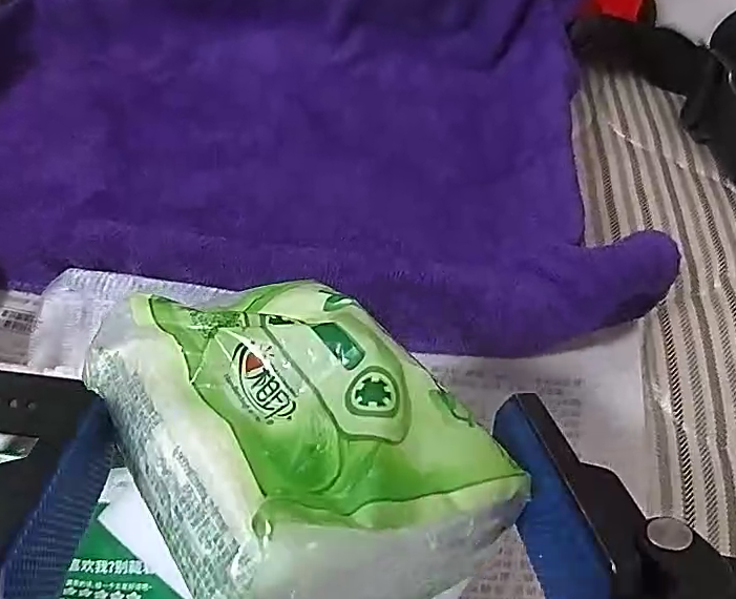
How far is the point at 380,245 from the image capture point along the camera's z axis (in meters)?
0.241

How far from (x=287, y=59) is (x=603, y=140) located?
0.555 feet

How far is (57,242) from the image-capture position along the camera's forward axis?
0.701ft

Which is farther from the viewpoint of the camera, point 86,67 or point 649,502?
point 86,67

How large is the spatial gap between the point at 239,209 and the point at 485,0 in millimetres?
171

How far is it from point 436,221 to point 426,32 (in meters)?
0.132

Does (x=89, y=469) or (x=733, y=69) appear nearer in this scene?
(x=89, y=469)

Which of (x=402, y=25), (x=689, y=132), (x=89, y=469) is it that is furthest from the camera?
(x=402, y=25)

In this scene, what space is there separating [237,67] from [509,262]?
0.203 meters

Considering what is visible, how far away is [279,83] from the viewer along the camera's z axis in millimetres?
313

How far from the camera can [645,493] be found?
0.180 metres

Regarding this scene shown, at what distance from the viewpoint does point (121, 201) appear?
26.4 centimetres

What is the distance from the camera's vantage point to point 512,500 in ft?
0.319

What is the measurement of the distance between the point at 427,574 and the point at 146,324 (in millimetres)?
63

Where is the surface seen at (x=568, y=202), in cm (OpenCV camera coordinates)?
(6.9, -3.2, 21.3)

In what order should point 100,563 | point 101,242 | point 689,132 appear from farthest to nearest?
point 689,132 > point 101,242 > point 100,563

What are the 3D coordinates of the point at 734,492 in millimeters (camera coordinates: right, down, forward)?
(119, 64, 179)

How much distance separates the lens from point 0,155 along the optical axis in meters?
0.292

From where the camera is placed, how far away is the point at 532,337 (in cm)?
20.2

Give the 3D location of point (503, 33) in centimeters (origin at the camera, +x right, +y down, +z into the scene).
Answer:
(7.2, -13.5, 30.8)

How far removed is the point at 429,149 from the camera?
0.904 ft

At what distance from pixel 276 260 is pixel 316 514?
12.5 cm

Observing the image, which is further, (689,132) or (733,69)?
(689,132)
